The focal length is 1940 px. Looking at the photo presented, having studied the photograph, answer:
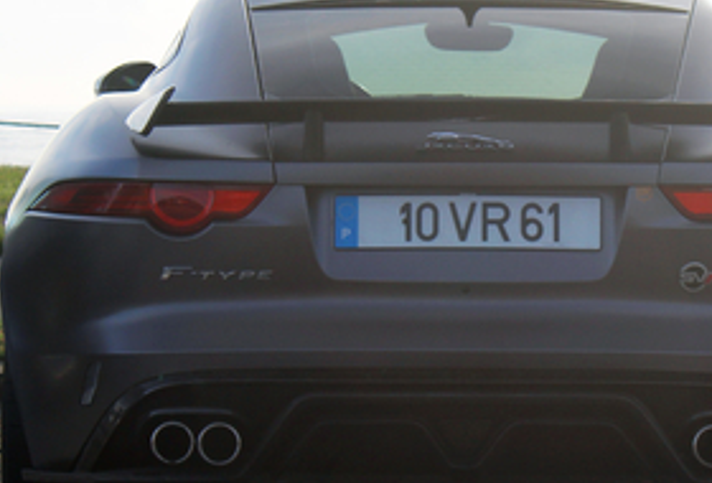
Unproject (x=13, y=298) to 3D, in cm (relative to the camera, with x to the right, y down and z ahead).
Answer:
(-80, 13, 461)

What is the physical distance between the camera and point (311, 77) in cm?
472

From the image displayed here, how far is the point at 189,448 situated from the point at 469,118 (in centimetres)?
98

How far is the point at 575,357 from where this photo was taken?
425cm

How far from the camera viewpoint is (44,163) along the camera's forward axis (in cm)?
473

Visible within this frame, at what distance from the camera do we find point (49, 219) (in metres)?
4.53

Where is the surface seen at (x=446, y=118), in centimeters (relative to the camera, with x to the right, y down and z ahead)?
(20, -28, 436)

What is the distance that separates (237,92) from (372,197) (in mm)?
507

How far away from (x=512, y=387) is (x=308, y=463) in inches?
19.8

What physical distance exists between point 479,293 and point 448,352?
148 millimetres

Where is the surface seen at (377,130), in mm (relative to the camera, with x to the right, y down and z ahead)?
(49, -249, 4355)

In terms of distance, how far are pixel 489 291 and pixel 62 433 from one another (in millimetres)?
1051

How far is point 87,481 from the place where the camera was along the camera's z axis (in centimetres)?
452

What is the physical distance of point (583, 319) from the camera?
167 inches

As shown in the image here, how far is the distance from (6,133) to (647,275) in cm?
1659

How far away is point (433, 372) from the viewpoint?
430 cm

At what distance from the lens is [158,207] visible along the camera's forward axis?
14.4 feet

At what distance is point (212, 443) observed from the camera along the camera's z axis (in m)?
4.41
